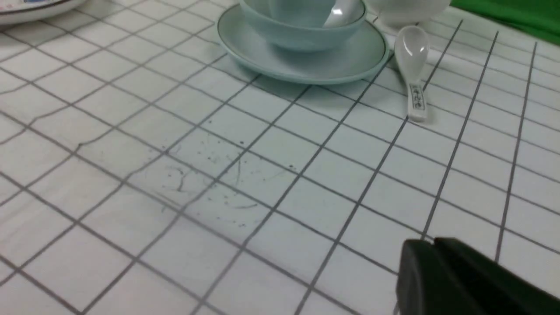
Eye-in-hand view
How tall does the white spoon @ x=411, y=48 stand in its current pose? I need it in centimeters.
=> 2.8 centimetres
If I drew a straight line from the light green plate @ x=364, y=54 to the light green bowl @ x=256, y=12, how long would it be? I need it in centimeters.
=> 12.1 centimetres
